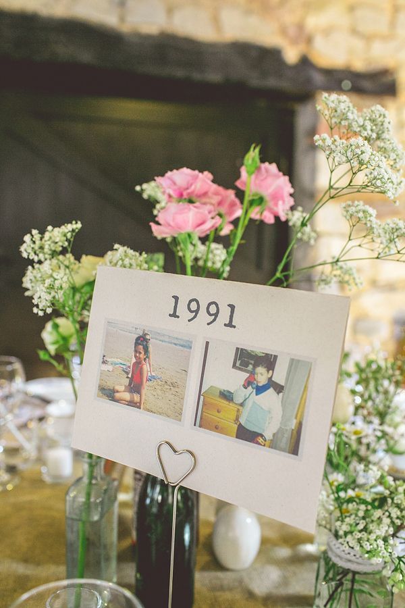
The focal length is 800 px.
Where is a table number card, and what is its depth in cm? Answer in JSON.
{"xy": [214, 384], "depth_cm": 71.9}
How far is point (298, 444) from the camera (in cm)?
67.6
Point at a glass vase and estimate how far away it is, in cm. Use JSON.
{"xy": [92, 523], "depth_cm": 85.7}
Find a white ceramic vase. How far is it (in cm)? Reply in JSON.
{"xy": [236, 537], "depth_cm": 90.6}
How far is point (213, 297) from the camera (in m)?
0.726
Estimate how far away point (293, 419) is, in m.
0.680
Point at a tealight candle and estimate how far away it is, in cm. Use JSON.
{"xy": [59, 462], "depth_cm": 113.5}
